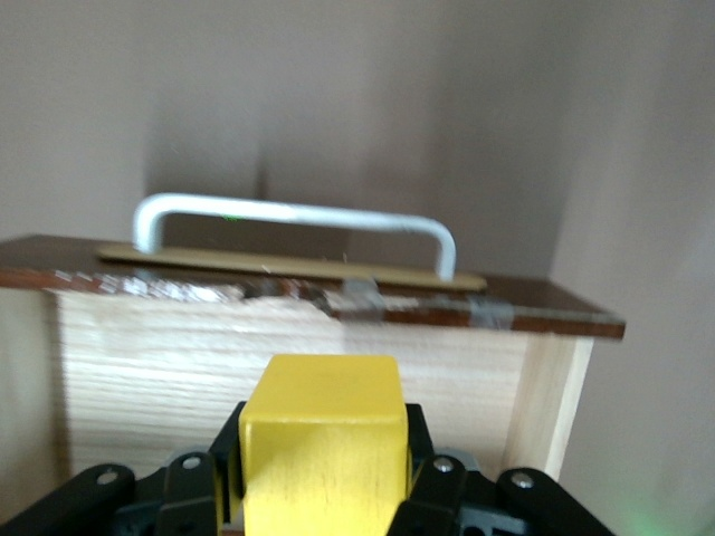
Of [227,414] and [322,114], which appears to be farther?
[322,114]

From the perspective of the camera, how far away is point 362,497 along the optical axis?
14.0 cm

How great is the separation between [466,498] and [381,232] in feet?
0.94

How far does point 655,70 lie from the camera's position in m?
0.34

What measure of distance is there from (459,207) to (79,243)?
0.28 m

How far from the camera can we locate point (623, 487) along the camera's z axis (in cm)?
46.4

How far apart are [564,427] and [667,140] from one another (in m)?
0.27

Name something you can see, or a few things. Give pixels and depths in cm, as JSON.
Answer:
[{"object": "drawer", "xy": [303, 336], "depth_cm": 27.3}]

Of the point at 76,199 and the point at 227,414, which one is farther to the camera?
the point at 76,199

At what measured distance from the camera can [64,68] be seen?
0.33 metres

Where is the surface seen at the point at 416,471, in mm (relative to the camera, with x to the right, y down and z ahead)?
(16, 59, 126)

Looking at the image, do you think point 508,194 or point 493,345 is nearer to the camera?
point 493,345

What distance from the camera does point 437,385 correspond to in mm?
287

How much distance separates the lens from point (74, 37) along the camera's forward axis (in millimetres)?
324

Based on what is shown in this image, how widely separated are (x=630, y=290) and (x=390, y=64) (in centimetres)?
29.7

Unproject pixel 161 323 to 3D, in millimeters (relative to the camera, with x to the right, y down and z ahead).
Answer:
(-122, 33, 265)

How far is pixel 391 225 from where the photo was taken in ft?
0.74

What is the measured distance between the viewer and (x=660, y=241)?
38.6 centimetres
